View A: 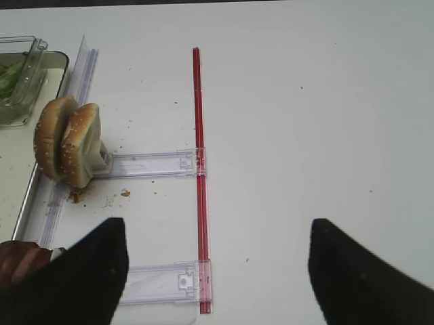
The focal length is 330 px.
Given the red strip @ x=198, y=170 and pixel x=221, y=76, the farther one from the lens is pixel x=221, y=76.
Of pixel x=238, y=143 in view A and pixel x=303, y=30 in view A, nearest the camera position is pixel x=238, y=143 in view A.
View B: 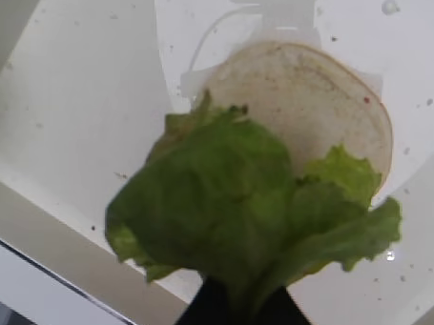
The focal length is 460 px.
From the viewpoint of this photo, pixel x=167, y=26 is 20.2 centimeters away.
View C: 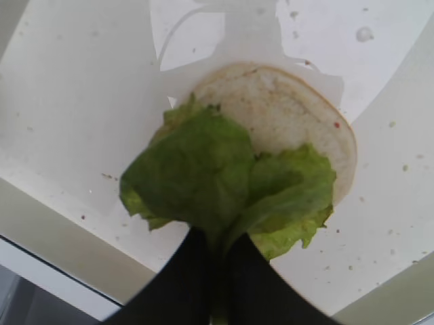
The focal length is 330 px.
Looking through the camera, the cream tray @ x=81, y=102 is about 16.1 centimeters away.
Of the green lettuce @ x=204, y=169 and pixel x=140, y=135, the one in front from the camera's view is the green lettuce @ x=204, y=169.
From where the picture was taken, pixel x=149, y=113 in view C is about 16.1 centimeters away.
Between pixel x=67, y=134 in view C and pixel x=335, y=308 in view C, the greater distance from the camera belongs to pixel x=335, y=308 in view C.
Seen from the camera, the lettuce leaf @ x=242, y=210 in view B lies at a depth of 9.8 centimeters.
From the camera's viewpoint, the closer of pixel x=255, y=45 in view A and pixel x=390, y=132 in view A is pixel x=390, y=132 in view A.
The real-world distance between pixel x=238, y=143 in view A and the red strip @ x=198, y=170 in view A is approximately 6.6 centimeters.
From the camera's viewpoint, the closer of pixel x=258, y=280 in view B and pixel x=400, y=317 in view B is pixel x=258, y=280 in view B.
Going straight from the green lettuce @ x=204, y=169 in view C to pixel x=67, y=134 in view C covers 10.3 centimeters.
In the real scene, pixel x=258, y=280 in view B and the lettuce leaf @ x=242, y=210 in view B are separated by 1.5 centimeters, point to point.
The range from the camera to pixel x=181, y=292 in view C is 7.3 centimeters.
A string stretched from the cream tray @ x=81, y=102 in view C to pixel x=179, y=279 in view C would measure 11.4 centimeters.
